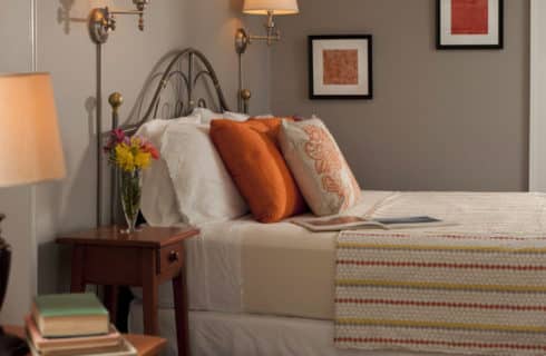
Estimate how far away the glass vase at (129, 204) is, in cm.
288.5
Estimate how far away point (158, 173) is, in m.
3.12
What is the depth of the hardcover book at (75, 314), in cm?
176.7
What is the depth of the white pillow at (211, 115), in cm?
383.0
